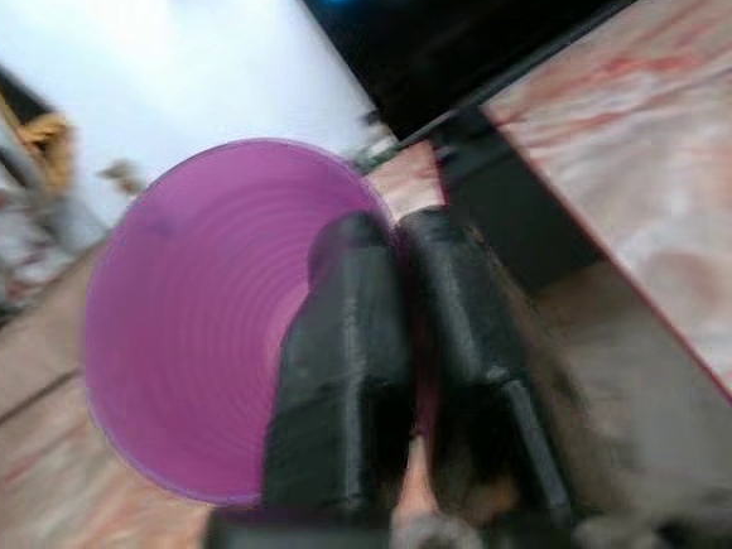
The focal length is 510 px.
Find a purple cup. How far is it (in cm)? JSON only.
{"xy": [200, 280], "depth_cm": 13.4}
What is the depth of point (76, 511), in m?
0.524
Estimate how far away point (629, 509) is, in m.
0.063
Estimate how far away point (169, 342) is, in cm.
12.6
